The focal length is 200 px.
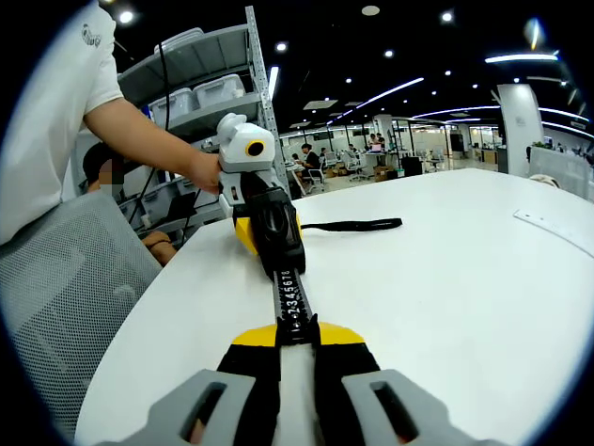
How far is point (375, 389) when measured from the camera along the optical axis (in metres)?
0.046

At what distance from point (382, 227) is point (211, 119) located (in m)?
1.106

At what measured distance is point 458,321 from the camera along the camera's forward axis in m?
0.088

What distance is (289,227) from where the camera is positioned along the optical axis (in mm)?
196

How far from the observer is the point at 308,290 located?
0.169 meters

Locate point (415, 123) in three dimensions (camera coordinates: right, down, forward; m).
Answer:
(3.729, -3.181, 4.902)

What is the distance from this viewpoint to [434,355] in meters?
0.074

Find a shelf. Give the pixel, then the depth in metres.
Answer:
(203, 73), 1.141 metres

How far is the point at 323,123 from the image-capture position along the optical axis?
17.718 feet

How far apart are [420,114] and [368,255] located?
22.555 ft

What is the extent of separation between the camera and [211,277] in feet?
0.745

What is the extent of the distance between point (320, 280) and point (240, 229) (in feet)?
0.368

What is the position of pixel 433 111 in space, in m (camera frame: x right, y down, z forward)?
(4.285, -3.584, 4.445)

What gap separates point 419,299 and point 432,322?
0.083ft

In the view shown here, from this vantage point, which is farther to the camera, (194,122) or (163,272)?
(194,122)

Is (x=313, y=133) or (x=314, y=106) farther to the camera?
(x=313, y=133)

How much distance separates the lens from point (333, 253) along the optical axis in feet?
0.739
